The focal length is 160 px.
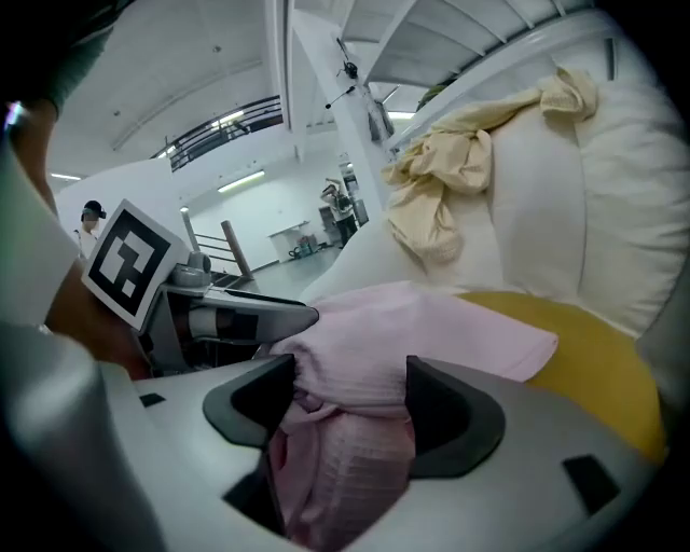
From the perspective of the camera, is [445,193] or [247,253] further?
[247,253]

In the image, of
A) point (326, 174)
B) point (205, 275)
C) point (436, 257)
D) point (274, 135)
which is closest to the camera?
point (205, 275)

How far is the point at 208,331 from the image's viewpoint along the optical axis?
0.107 m

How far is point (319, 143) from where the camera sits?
324.6cm

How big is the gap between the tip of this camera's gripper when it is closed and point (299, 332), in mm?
53

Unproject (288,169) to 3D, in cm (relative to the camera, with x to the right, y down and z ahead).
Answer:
(-146.5, -280.3, 357.2)

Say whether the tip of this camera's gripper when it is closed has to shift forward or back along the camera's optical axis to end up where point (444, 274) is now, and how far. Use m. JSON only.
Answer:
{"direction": "forward", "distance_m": 0.185}

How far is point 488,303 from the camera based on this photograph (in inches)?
8.35

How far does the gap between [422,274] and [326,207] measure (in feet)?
14.035

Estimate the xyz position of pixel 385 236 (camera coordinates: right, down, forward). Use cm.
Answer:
(9.4, -10.1, 37.2)

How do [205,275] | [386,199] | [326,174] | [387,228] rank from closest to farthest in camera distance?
[205,275], [387,228], [386,199], [326,174]

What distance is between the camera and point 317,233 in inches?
168.63

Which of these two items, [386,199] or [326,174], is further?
[326,174]

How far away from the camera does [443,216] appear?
0.874ft

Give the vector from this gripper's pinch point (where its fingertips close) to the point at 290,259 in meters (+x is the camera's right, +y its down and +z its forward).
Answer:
(-1.391, -0.558, 3.874)

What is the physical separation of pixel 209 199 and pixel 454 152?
16.823ft

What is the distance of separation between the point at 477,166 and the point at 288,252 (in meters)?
4.131

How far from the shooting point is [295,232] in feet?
12.709

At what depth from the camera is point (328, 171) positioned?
3871 mm

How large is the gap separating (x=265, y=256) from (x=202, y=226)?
197.3cm

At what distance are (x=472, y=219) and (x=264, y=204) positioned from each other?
14.901 ft

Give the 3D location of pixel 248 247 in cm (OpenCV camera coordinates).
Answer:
(-258.3, -84.6, 390.5)

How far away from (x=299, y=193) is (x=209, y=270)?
4464 millimetres

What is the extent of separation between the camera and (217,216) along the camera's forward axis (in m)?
3.435

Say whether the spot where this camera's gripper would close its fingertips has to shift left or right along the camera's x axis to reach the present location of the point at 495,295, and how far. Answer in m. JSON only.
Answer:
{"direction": "right", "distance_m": 0.265}

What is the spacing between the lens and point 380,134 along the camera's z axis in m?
0.675

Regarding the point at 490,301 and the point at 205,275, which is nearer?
the point at 205,275
